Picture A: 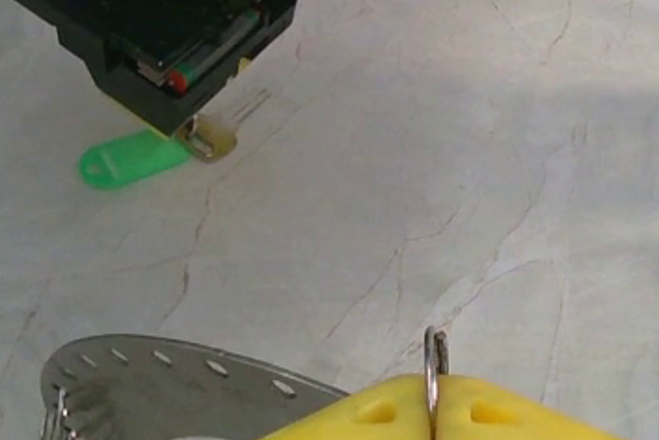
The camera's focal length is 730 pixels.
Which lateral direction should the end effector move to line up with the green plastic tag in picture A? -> Left.
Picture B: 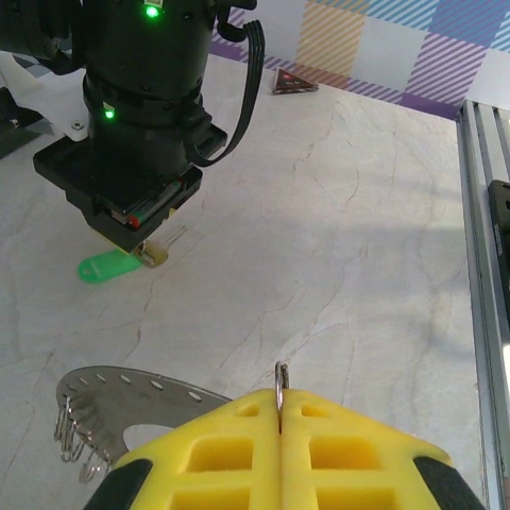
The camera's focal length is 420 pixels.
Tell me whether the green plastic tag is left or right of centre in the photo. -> Left.
